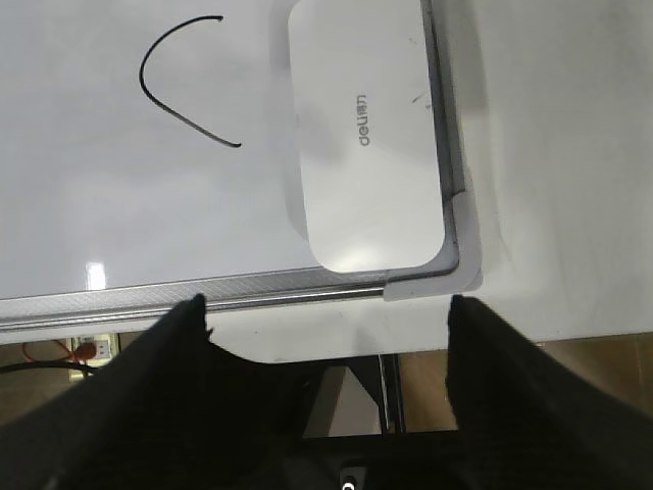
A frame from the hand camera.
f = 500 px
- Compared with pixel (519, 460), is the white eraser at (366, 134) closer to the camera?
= No
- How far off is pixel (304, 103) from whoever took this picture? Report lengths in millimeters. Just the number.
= 227
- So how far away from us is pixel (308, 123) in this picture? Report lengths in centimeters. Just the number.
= 22.6
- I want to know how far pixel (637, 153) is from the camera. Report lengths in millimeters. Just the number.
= 246
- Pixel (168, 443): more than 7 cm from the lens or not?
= Yes
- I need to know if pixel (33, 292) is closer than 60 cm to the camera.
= Yes
